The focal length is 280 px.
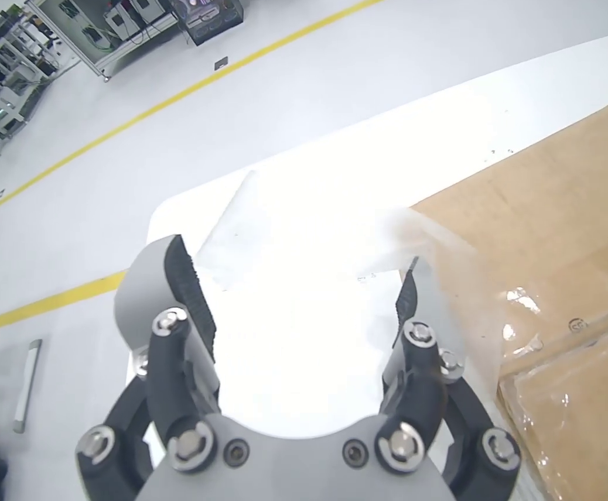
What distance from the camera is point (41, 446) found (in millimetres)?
1175

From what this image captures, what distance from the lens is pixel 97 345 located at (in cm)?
131.5

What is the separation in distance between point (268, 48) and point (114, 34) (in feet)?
6.132

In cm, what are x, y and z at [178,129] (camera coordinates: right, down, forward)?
(-85.4, -82.6, 187.9)

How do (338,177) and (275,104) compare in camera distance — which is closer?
(338,177)

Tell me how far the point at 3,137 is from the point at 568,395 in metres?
5.377

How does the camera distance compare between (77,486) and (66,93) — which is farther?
(66,93)

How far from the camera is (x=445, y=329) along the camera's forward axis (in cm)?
9.3

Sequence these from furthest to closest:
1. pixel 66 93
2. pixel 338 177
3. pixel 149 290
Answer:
1. pixel 66 93
2. pixel 338 177
3. pixel 149 290

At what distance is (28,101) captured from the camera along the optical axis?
134.03 inches

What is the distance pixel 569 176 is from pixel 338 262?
25.8 centimetres

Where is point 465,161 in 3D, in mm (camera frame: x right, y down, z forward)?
(225, -123, 387)

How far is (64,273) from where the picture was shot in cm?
165.5

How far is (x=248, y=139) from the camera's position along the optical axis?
61.73 inches

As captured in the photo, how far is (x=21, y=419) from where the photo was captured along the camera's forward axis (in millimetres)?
1254

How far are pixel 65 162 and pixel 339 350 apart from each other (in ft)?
10.026

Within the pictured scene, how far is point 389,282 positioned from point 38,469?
182.1 cm

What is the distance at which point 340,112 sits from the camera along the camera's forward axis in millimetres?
1403

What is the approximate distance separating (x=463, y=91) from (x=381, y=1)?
6.026 ft

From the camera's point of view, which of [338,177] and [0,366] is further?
[0,366]

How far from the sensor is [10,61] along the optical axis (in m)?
3.262

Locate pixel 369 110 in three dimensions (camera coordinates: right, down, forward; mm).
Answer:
(313, -673, 1344)

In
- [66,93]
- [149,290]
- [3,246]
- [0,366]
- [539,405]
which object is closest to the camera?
[149,290]
